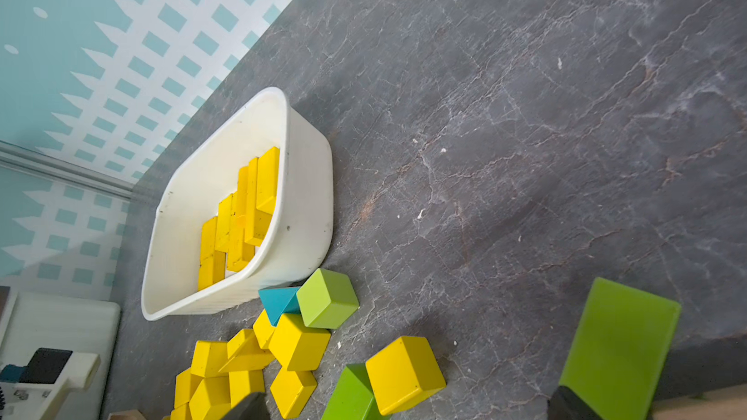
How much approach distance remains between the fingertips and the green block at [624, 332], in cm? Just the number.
2.9

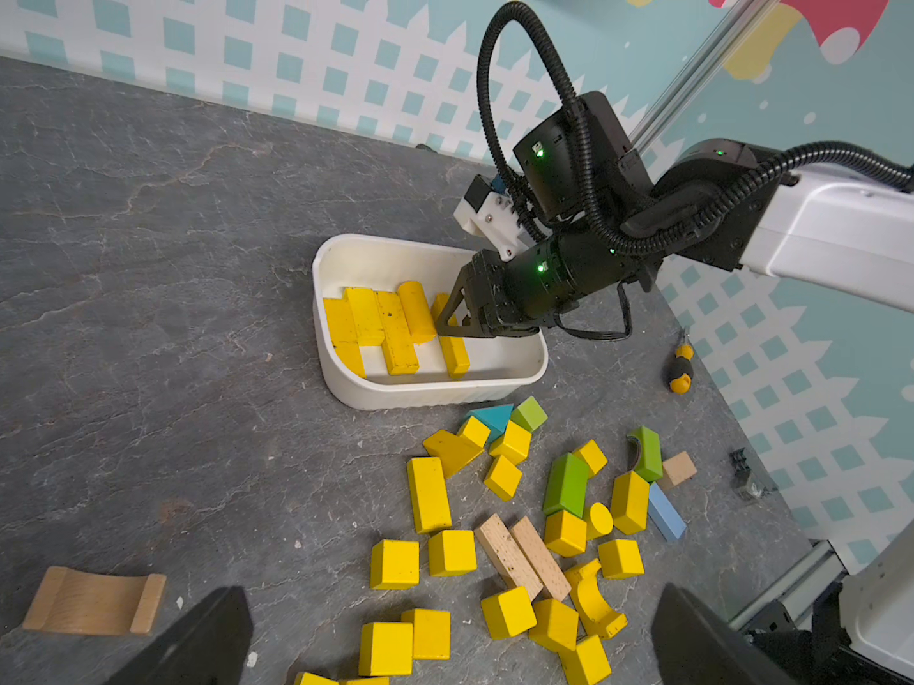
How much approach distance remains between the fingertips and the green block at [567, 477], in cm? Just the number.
29.2

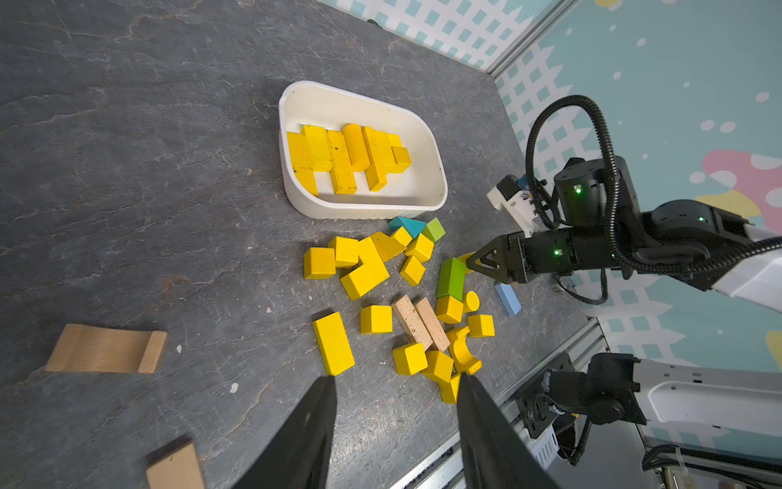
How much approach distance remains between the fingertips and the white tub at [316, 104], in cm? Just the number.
34.0

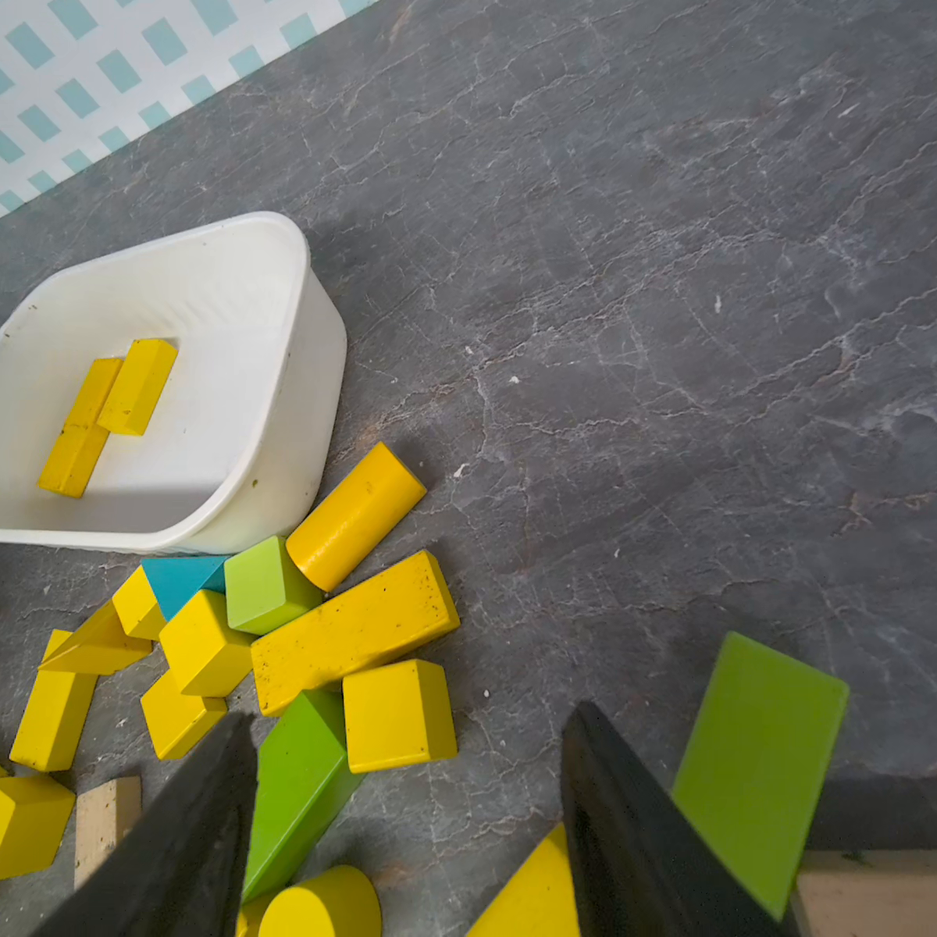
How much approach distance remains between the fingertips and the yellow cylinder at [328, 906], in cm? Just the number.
2.7

